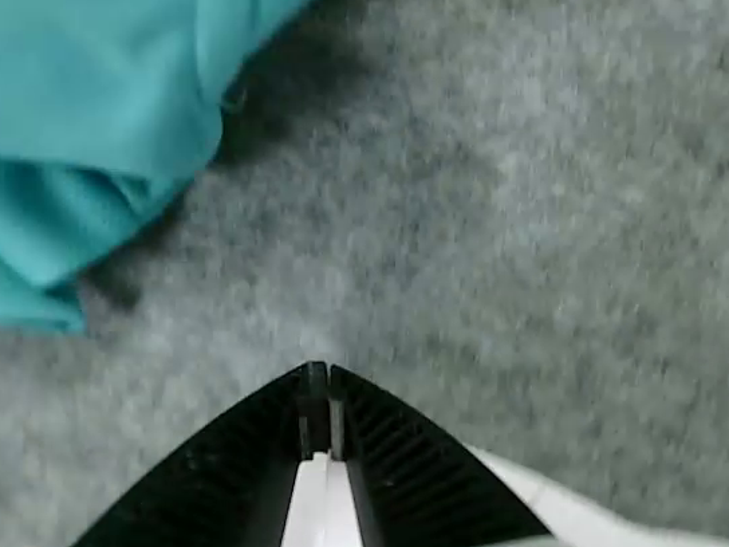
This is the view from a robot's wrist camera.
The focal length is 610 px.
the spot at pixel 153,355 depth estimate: 0.140 metres
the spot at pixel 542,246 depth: 0.143 metres
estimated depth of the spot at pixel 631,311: 0.143 metres
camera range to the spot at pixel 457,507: 0.088 metres
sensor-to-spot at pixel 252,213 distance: 0.141 metres
